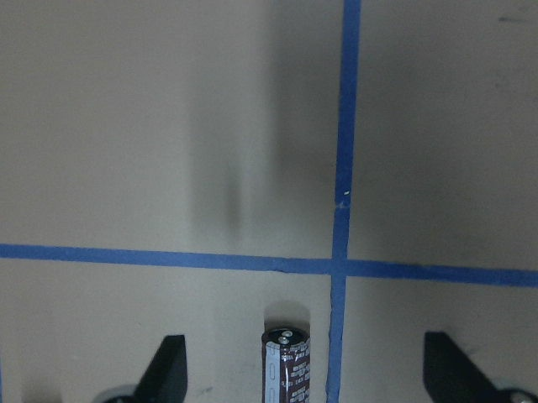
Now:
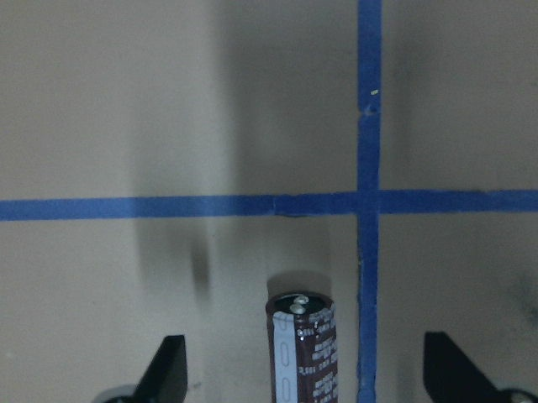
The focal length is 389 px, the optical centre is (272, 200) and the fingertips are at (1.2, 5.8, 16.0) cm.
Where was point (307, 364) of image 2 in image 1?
[287, 379]
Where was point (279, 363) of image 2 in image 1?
[268, 378]
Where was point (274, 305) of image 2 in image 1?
[267, 336]
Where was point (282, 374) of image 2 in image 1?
[270, 386]
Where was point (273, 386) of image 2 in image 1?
[263, 394]
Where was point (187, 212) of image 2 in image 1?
[212, 265]
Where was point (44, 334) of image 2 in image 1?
[102, 344]
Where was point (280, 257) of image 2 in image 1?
[275, 301]
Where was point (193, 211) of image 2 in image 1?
[216, 265]
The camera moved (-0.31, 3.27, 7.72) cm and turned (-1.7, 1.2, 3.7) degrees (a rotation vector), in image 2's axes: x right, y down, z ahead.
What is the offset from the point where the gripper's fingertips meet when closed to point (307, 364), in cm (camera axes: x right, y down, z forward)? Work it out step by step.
Match in image 1: (287, 379)
Lens distortion: small
With the camera's turn undone = (287, 379) rotated by (1.7, -1.2, -3.7) degrees = (290, 364)
Shift in x = 290 - 307 = -17 px
Pixels from centre = 290 - 272 = 18 px
Depth = (focal length * move right - pixels from centre * move ahead) / shift = (389 * (-0.31) - 18 * 7.72) / (-17) = (-120.59 - 138.96) / (-17) = -259.55 / (-17) = 15.3 cm
Right of the camera = (x - centre x) * depth / focal length = (307 - 272) * 15.3 / 389 = 1.4 cm
Down from the camera = (y - centre y) * depth / focal length = (364 - 200) * 15.3 / 389 = 6.5 cm
From the fingertips = (right, down, depth) - fingertips = (1.4, 6.5, 15.3) - (1.2, 5.8, 16.0) = (0.2, 0.7, -0.7) cm
Would closing now pinch that exact spot? yes
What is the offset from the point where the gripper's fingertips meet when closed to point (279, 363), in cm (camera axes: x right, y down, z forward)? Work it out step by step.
Match in image 1: (268, 378)
Lens distortion: small
With the camera's turn undone = (268, 378) rotated by (1.7, -1.2, -3.7) degrees = (271, 364)
Shift in x = 271 - 279 = -8 px, too small to triangulate
Depth: about 16.6 cm
Right of the camera = (x - centre x) * depth / focal length = (279 - 272) * 16.6 / 389 = 0.3 cm
Down from the camera = (y - centre y) * depth / focal length = (363 - 200) * 16.6 / 389 = 7.0 cm
From the fingertips = (right, down, depth) - fingertips = (0.3, 7.0, 16.6) - (1.2, 5.8, 16.0) = (-0.9, 1.2, 0.6) cm
Would closing now pinch that exact spot? maybe
